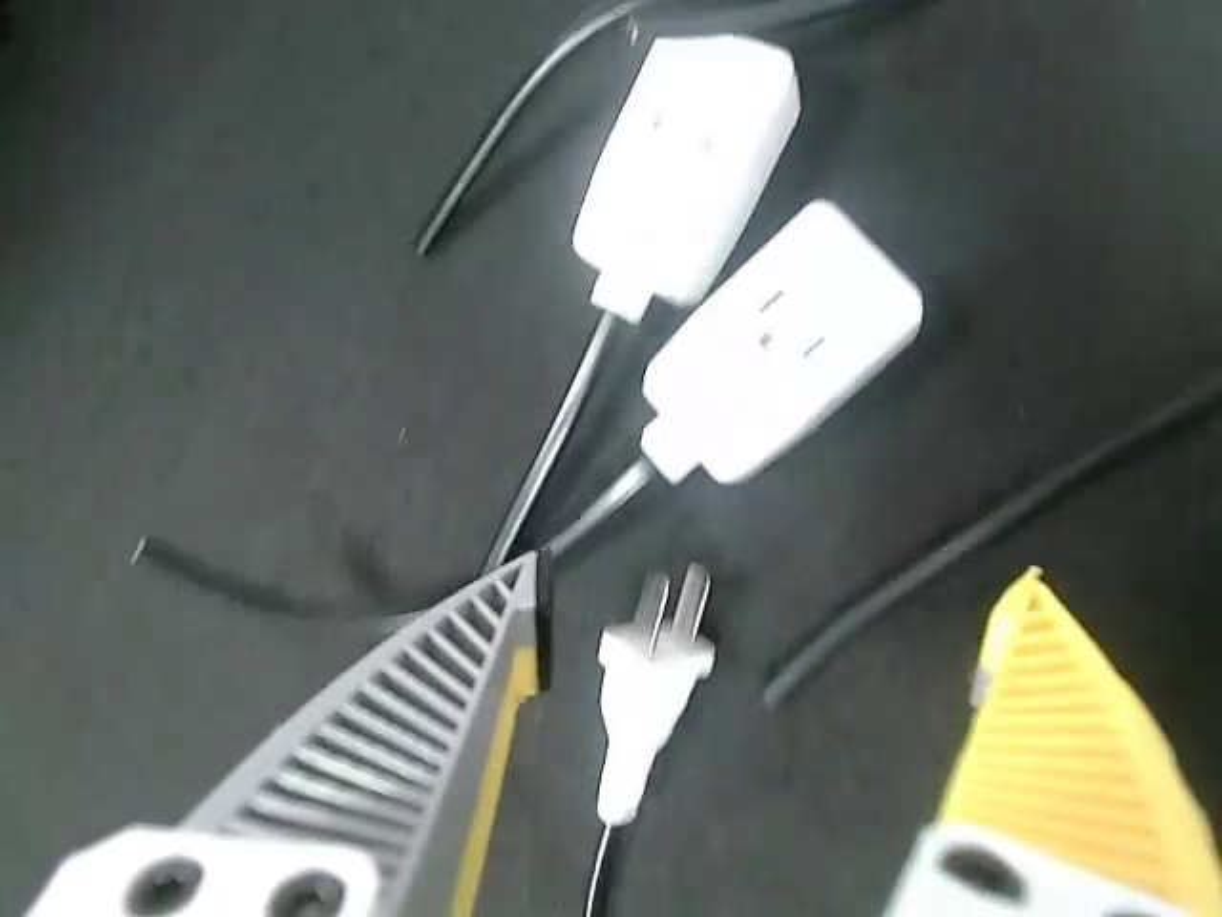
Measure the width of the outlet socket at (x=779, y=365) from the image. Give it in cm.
3.2 centimeters or so.
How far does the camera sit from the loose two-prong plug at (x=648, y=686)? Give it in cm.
About 17.4 centimeters from the camera.
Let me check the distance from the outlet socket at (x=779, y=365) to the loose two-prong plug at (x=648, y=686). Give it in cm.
Roughly 6.8 centimeters.
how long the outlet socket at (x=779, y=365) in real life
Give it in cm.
I make the outlet socket at (x=779, y=365) about 5.8 centimeters.
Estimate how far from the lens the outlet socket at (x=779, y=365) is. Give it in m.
Estimated at 0.163 meters.
